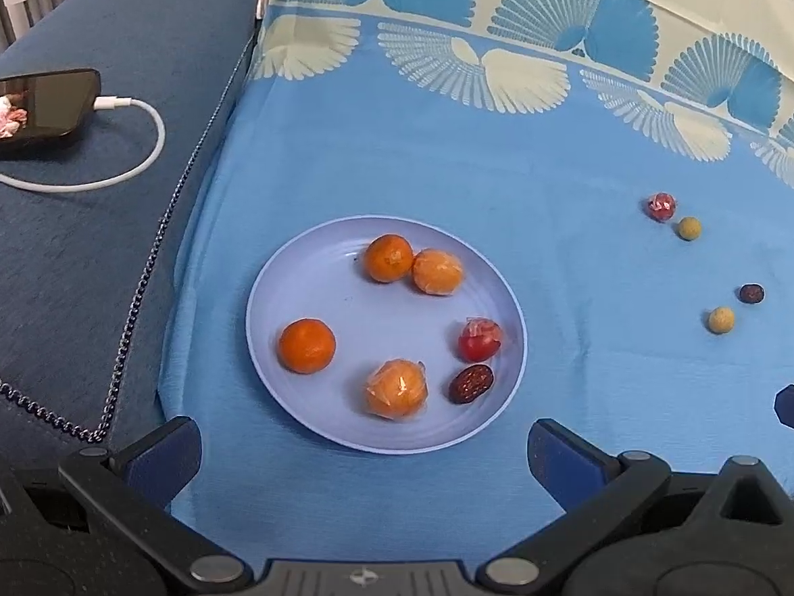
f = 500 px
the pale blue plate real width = 19.7 cm
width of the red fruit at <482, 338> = 2.9 cm
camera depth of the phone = 22.7 cm
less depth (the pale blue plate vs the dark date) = The dark date
